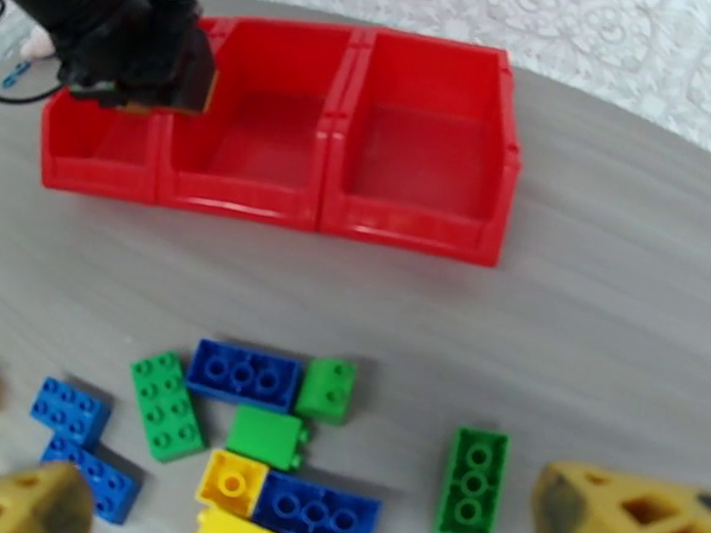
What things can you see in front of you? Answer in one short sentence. I can see red bins, blue, green and yellow toy bricks, a grey surface, a pale patterned covering, a dark object over the bins, and yellowish gripper tips.
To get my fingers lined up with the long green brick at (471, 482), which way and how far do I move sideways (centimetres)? right by 8.2 cm
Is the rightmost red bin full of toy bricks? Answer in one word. No
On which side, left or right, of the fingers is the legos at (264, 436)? left
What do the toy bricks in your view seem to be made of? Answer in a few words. Hard, shiny plastic.
